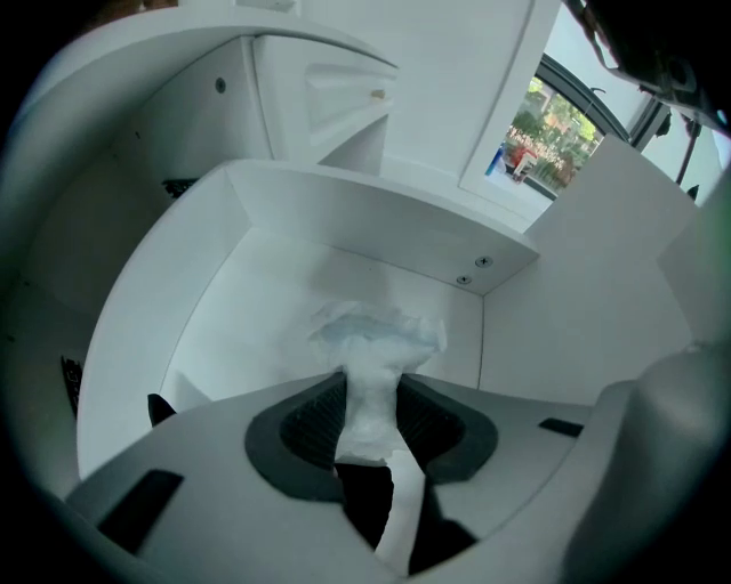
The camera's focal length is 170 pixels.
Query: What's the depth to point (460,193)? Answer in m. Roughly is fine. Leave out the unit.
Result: 0.74
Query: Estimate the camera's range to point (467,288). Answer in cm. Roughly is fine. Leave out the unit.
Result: 16
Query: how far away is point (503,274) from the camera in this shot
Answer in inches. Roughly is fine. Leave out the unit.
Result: 5
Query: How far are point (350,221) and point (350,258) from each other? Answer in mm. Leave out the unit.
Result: 41
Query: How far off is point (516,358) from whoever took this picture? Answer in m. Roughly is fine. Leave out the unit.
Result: 0.10
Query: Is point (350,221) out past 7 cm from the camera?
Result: Yep
